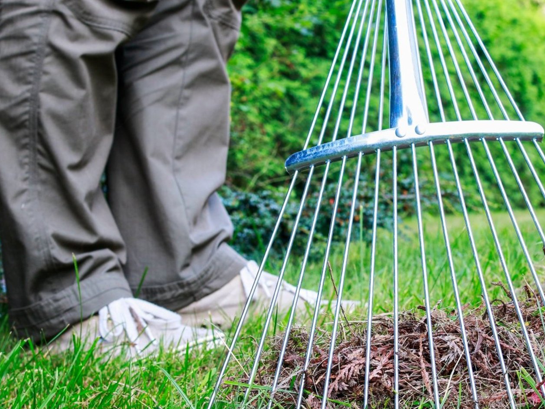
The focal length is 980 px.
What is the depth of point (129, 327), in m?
1.190
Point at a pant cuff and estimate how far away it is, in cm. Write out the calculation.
Location: (67, 306)
Edge pixels: (14, 330), (125, 281)
Apparent span = sqrt((125 - 14)^2 + (330 - 281)^2) = 121 px
Actual span: about 14.7 cm
Distance = focal length * actual span / apparent span = 980 * 14.7 / 121 = 119.1 cm
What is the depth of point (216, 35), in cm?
139.4
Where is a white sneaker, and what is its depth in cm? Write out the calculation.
Location: (260, 300)
Edge pixels: (177, 311), (358, 302)
Apparent span = sqrt((358 - 177)^2 + (311 - 302)^2) = 181 px
Actual span: about 24.6 cm
Distance = focal length * actual span / apparent span = 980 * 24.6 / 181 = 133.2 cm
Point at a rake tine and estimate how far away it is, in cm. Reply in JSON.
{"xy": [329, 237], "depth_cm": 92.2}
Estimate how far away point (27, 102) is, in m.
1.171
